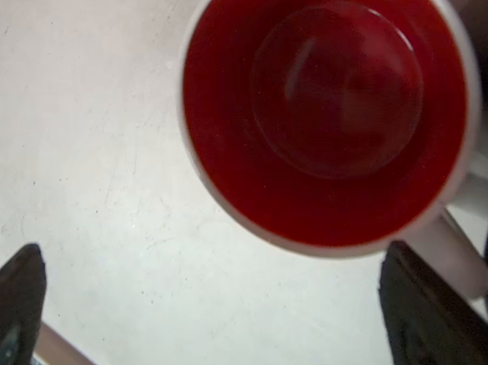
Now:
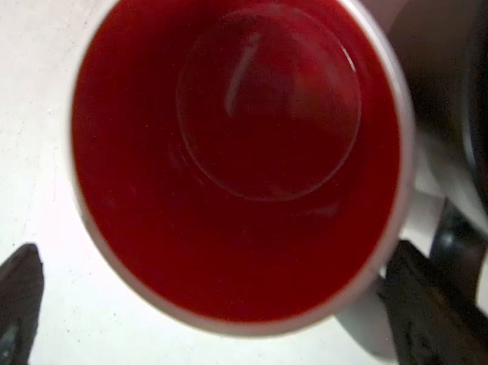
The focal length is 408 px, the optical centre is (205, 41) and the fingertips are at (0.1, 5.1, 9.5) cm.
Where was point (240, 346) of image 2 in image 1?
[301, 314]
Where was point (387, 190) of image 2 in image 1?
[446, 162]
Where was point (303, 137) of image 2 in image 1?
[368, 121]
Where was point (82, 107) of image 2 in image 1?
[190, 81]
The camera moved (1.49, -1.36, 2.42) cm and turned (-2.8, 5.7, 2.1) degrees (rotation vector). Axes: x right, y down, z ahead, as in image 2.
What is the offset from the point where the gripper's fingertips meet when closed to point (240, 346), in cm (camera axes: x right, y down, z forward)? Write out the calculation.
Match in image 1: (301, 314)
Lens distortion: small
Without the rotation = (301, 314) rotated by (2.8, -5.7, -2.1) degrees = (266, 279)
Disparity in y = 279 - 346 = -67 px
Pixels from centre = 279 - 41 = 238 px
Depth = (focal length × move down - pixels from centre × move ahead) / disparity = (408 × (-1.36) - 238 × 2.42) / (-67) = (-554.88 - 575.96) / (-67) = -1130.84 / (-67) = 16.9 cm
Right of the camera ≈ 1.5 cm
Down from the camera ≈ 11.8 cm
Offset = (right, down, depth) - fingertips = (1.5, 11.8, 16.9) - (0.1, 5.1, 9.5) = (1.4, 6.7, 7.4) cm
Between the fingers? no
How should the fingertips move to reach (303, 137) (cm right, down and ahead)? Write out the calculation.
Match in image 1: (368, 121)
Lens distortion: small
Without the rotation = (368, 121) rotated by (2.8, -5.7, -2.1) degrees = (324, 93)
Disparity in y = 93 - 137 = -44 px
Pixels from centre = 93 - 41 = 52 px
Depth = (focal length × move down - pixels from centre × move ahead) / disparity = (408 × (-1.36) - 52 × 2.42) / (-44) = (-554.88 - 125.84) / (-44) = -680.72 / (-44) = 15.5 cm
Right of the camera ≈ 3.7 cm
Down from the camera ≈ 3.4 cm
Offset = (right, down, depth) - fingertips = (3.7, 3.4, 15.5) - (0.1, 5.1, 9.5) = (3.6, -1.7, 6.0) cm
Between the fingers? no
